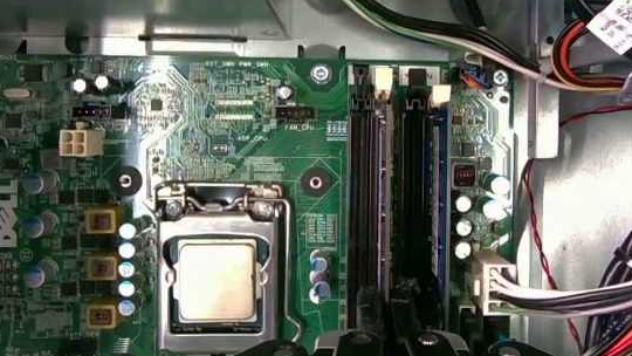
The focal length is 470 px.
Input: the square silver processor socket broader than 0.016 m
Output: yes
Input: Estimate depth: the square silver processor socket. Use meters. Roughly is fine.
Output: 0.18
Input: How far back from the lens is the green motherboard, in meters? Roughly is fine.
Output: 0.18
